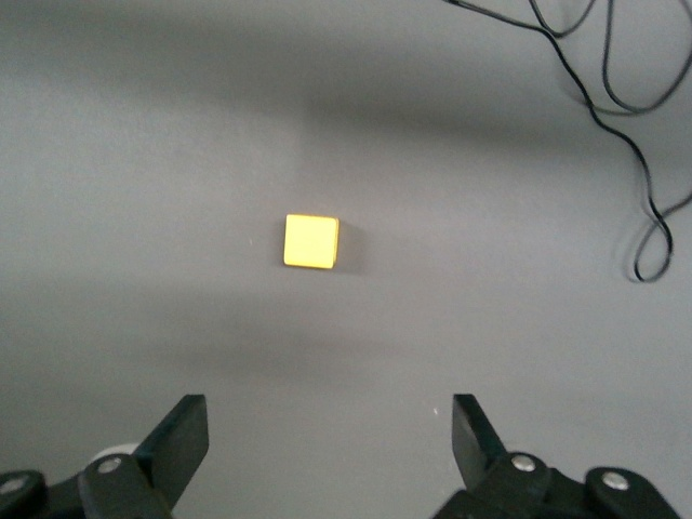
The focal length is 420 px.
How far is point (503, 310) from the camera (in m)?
0.475
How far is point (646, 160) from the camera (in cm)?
45.1
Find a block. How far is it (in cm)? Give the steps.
Position in the image: (310, 243)
Endpoints: (309, 267), (313, 215)
Span in pixels = √((313 − 309)² + (267 − 215)²) = 52 px
Physical span ≈ 5.3 cm
Depth = focal length × physical span ÷ span in pixels = 420 × 5.3 ÷ 52 = 42.8 cm
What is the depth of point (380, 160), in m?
0.462
